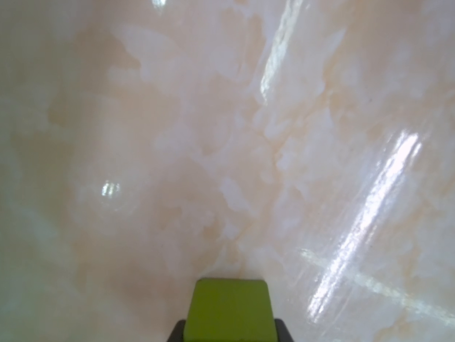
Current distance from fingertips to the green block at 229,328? 0.018 metres.
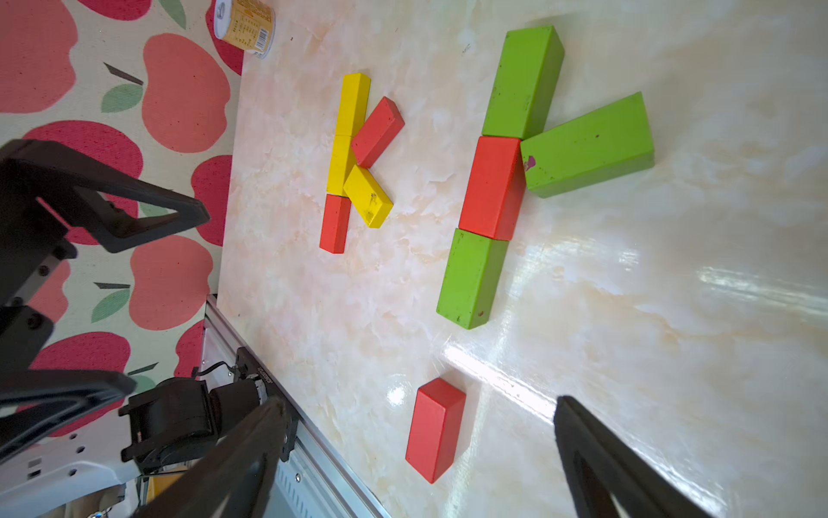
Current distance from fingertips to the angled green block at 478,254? 0.122 metres.
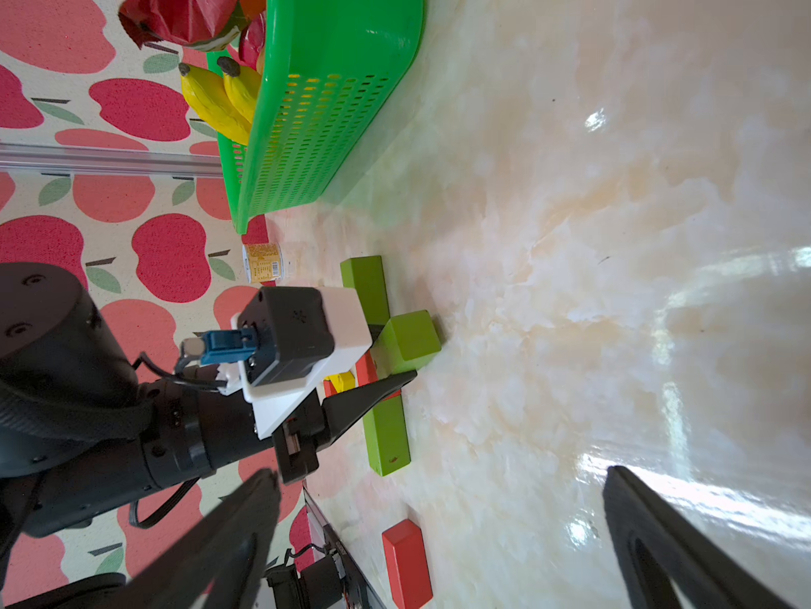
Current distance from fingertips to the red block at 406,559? 0.272 metres.
